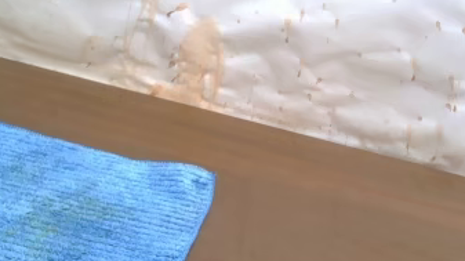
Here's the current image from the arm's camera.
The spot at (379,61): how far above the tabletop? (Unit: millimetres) 120 millimeters.
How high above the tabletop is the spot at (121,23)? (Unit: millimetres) 82 millimeters.
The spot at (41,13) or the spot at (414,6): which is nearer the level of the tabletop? The spot at (41,13).
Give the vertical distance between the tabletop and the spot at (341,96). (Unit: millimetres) 64 millimeters.
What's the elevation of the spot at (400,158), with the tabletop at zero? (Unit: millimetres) 0 millimeters.
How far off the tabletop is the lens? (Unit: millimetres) 245 millimeters.
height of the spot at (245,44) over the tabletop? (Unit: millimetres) 97 millimeters.
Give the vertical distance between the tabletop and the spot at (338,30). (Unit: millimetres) 143 millimeters.
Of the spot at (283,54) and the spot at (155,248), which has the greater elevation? The spot at (283,54).
